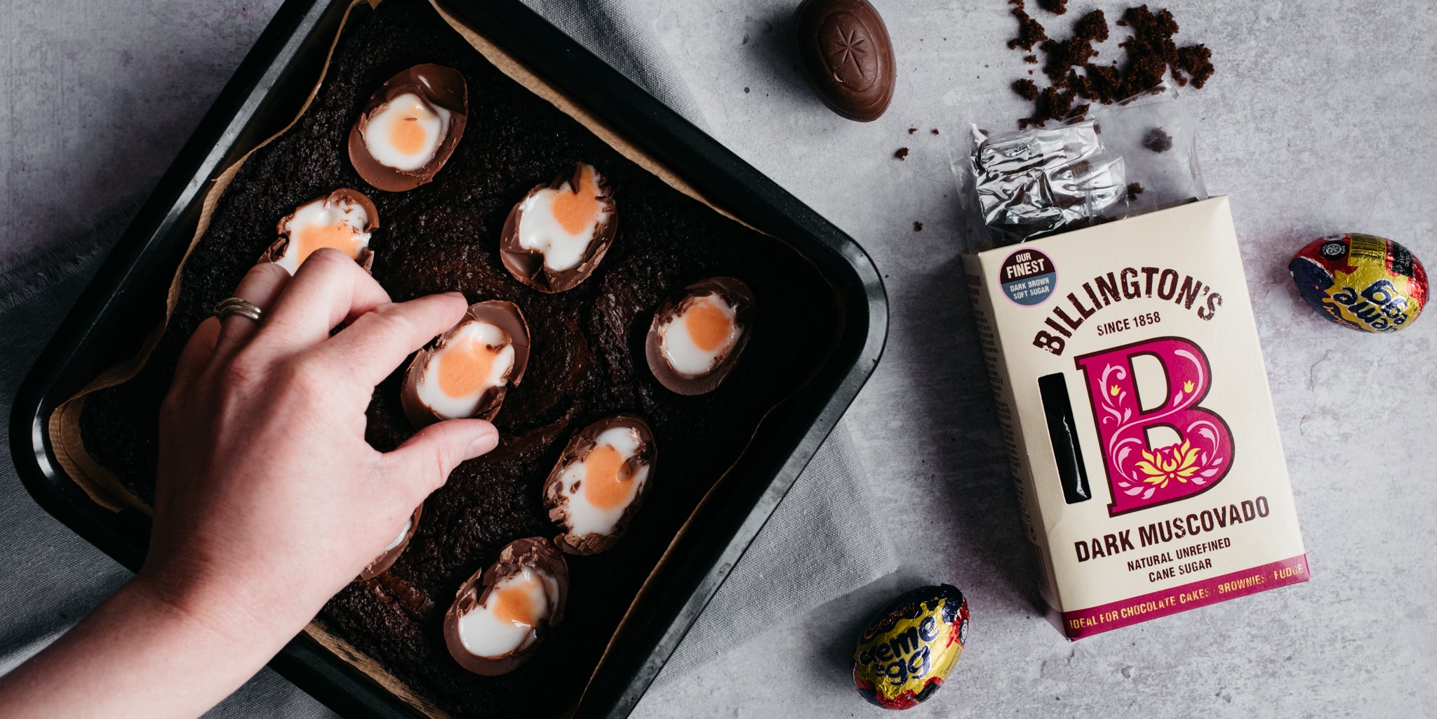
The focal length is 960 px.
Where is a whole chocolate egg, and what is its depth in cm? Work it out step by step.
Location: (911, 646)
Edge pixels: (866, 701), (957, 588)
Apparent span = sqrt((957 - 866)^2 + (701 - 588)^2) = 145 px
True span ≈ 5.8 cm
Depth = focal length * true span / apparent span = 960 * 5.8 / 145 = 38.4 cm
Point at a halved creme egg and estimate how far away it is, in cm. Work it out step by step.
Location: (507, 609)
Edge pixels: (462, 666), (555, 550)
Apparent span = sqrt((555 - 462)^2 + (666 - 550)^2) = 149 px
True span ≈ 5.4 cm
Depth = focal length * true span / apparent span = 960 * 5.4 / 149 = 34.8 cm
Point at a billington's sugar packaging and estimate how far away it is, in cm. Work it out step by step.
Location: (1137, 417)
Edge pixels: (1094, 227), (1184, 607)
Apparent span = sqrt((1184 - 1094)^2 + (607 - 227)^2) = 391 px
True span ≈ 15.3 cm
Depth = focal length * true span / apparent span = 960 * 15.3 / 391 = 37.6 cm
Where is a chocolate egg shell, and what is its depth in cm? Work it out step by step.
Location: (482, 594)
Edge pixels: (460, 665), (552, 545)
Apparent span = sqrt((552 - 460)^2 + (665 - 545)^2) = 151 px
True span ≈ 5.5 cm
Depth = focal length * true span / apparent span = 960 * 5.5 / 151 = 35.0 cm
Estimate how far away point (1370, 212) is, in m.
0.413
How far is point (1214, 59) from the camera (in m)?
0.406
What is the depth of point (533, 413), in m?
0.352
